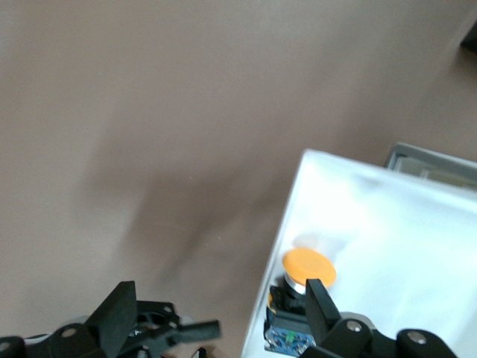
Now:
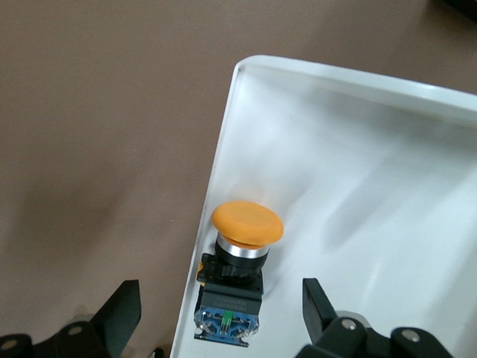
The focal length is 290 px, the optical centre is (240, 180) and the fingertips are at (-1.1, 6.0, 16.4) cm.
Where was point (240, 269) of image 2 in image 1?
[305, 302]
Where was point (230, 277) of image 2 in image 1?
[296, 308]
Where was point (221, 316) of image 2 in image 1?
[286, 335]
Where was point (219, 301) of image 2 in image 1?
[286, 324]
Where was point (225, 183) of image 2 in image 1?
[290, 234]
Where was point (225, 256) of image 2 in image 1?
[291, 292]
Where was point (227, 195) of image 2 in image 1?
[292, 243]
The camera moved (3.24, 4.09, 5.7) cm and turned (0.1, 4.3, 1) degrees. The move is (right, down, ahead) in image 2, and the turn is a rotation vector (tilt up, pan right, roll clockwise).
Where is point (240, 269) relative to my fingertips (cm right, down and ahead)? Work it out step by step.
In image 1: (305, 302)
Lens distortion: small
Corrected for the turn = (305, 302) rotated by (-0.1, -4.3, -1) degrees = (285, 300)
Parallax in x = 285 - 240 = 45 px
Pixels from centre = 285 - 240 = 45 px
Depth = (focal length * move right - pixels from centre * move ahead) / parallax = (290 * 3.24 - 45 * 5.7) / 45 = (939.6 - 256.5) / 45 = 683.1 / 45 = 15.2 cm
Right of the camera = (x - centre x) * depth / focal length = (240 - 240) * 15.2 / 290 = 0.0 cm
Down from the camera = (y - centre y) * depth / focal length = (269 - 180) * 15.2 / 290 = 4.7 cm
Offset = (right, down, depth) - fingertips = (0.0, 4.7, 15.2) - (-1.1, 6.0, 16.4) = (1.1, -1.3, -1.2) cm
Is that point where the fingertips would close? maybe
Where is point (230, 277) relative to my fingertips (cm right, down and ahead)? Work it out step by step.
In image 1: (296, 308)
Lens distortion: small
Corrected for the turn = (296, 308) rotated by (-0.1, -4.3, -1) degrees = (276, 306)
Parallax in x = 276 - 230 = 46 px
Pixels from centre = 276 - 240 = 36 px
Depth = (focal length * move right - pixels from centre * move ahead) / parallax = (290 * 3.24 - 36 * 5.7) / 46 = (939.6 - 205.2) / 46 = 734.4 / 46 = 16.0 cm
Right of the camera = (x - centre x) * depth / focal length = (230 - 240) * 16.0 / 290 = -0.6 cm
Down from the camera = (y - centre y) * depth / focal length = (277 - 180) * 16.0 / 290 = 5.4 cm
Offset = (right, down, depth) - fingertips = (-0.6, 5.4, 16.0) - (-1.1, 6.0, 16.4) = (0.5, -0.6, -0.4) cm
Is that point where the fingertips would close? yes
